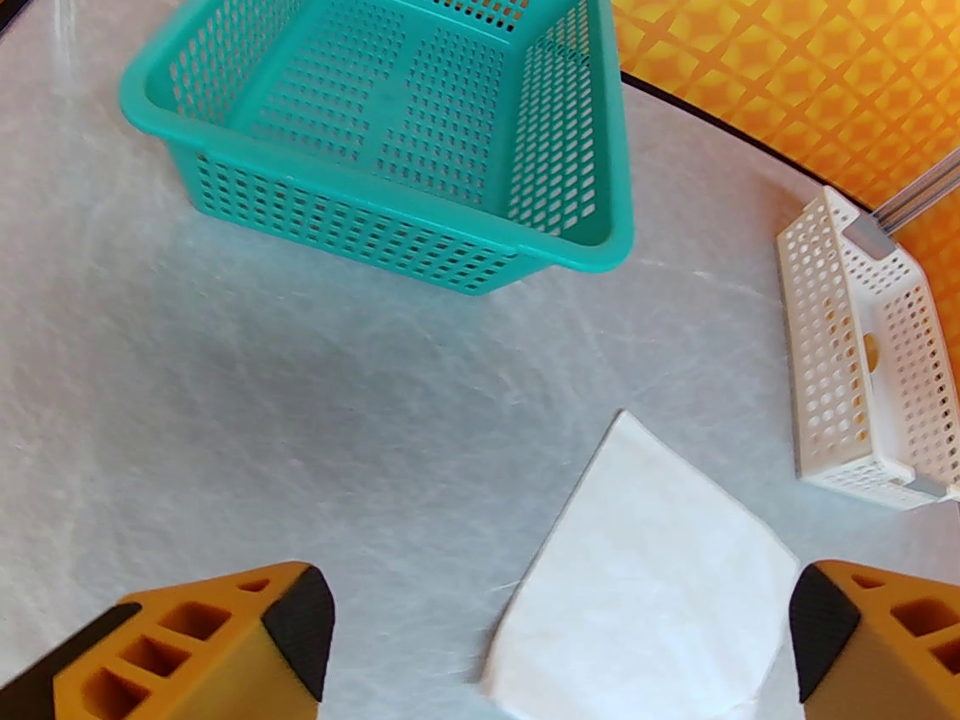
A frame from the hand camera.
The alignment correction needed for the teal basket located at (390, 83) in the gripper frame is 0.097 metres to the left and 0.054 metres up.
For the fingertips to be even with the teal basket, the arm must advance 0.373 metres.
